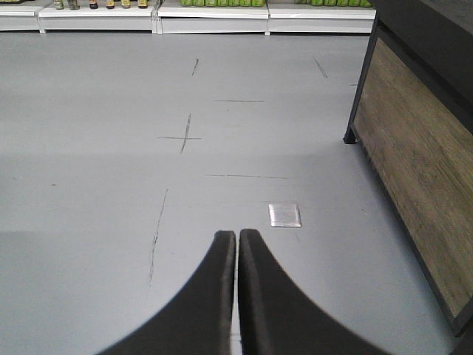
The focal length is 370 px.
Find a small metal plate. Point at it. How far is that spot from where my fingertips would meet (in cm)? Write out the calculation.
Where the fingertips would meet: pixel (236, 256), depth ≈ 12.0 cm
Small metal plate: pixel (284, 215), depth ≈ 141.3 cm
Ahead = object depth − fingertip depth = 141.3 − 12.0 = 129.3 cm
Right of the fingertips ≈ 18.9 cm
Down from the fingertips ≈ 16.6 cm
Distance = √(ahead² + right² + down²) = √(129.3² + 18.9² + 16.6²) = 131.7 cm
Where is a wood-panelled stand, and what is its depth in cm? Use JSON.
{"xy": [414, 156], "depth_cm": 116.4}
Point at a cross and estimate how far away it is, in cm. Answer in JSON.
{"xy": [185, 137], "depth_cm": 183.7}
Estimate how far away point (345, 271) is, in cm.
121.2
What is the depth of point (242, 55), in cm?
275.0
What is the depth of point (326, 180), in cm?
158.0
